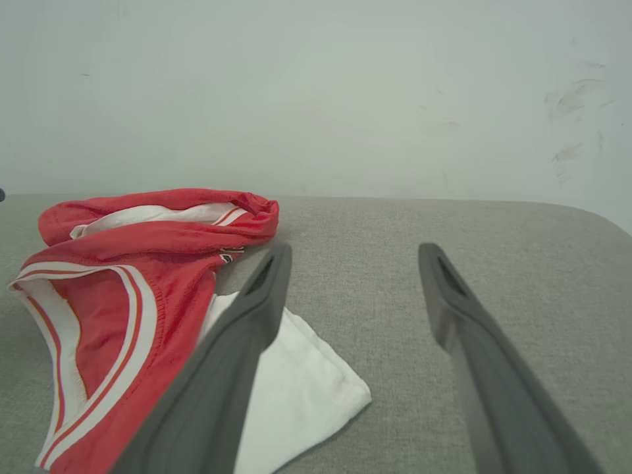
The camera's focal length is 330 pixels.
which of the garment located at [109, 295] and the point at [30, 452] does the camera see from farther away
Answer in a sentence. In terms of distance to the camera, between the garment located at [109, 295] and the point at [30, 452] the larger belongs to the garment located at [109, 295].
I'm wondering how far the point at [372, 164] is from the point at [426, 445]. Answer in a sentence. The distance from the point at [426, 445] to the point at [372, 164] is 490mm.
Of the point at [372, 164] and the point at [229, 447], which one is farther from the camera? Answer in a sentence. Of the two, the point at [229, 447] and the point at [372, 164], the farther is the point at [372, 164].
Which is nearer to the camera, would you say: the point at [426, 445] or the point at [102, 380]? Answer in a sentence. Out of the point at [426, 445] and the point at [102, 380], closest to the camera is the point at [426, 445].
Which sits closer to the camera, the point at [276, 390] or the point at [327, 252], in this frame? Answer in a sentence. Measured from the camera, the closer of the point at [276, 390] and the point at [327, 252] is the point at [276, 390].
